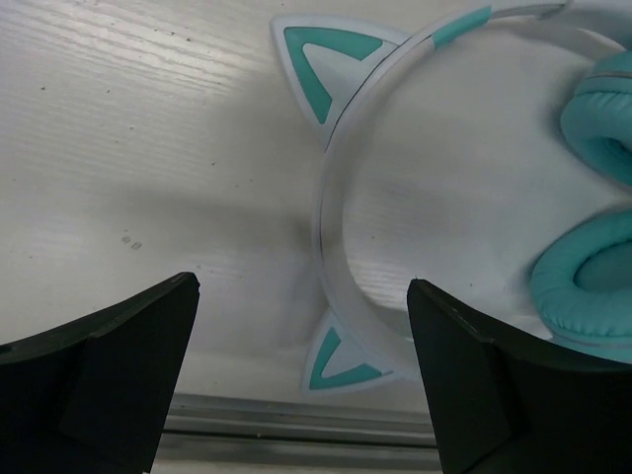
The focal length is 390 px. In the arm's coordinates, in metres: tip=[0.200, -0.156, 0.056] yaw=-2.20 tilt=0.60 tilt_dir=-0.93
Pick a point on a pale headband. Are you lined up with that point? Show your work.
Pale headband: at (329, 237)
Spot straight below the gripper: (285, 244)
Offset right in the picture ≈ 0.023 m
Offset up in the picture ≈ 0.003 m
Picture right, in the arm's axes = (cos(yaw), sin(yaw)) = (cos(-2.20), sin(-2.20)) = (-0.589, -0.808)
Picture up, in the arm's axes = (-sin(yaw), cos(yaw)) = (0.808, -0.589)
Move = offset right * picture right + offset up * picture up = 0.023 * (-0.589, -0.808) + 0.003 * (0.808, -0.589) = (-0.011, -0.020) m
New position = tip + move = (0.200, -0.156) + (-0.011, -0.020) = (0.189, -0.176) m
Length of the move = sqrt((-0.011)^2 + (-0.020)^2) = 0.023 m
Lined up (within 0.02 m)? 0.023 >= 0.02, so no
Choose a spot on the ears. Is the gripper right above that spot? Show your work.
Ears: at (329, 366)
Spot straight below the gripper: (285, 244)
Offset right in the picture ≈ 0.018 m
Offset up in the picture ≈ -0.056 m
Picture right, in the arm's axes = (cos(yaw), sin(yaw)) = (cos(-2.20), sin(-2.20)) = (-0.589, -0.808)
Picture up, in the arm's axes = (-sin(yaw), cos(yaw)) = (0.808, -0.589)
Move = offset right * picture right + offset up * picture up = 0.018 * (-0.589, -0.808) + (-0.056) * (0.808, -0.589) = (-0.056, 0.018) m
New position = tip + move = (0.200, -0.156) + (-0.056, 0.018) = (0.144, -0.138) m
Length of the move = sqrt((-0.056)^2 + 0.018^2) = 0.059 m
Lined up (within 0.02 m)? 0.059 >= 0.02, so no
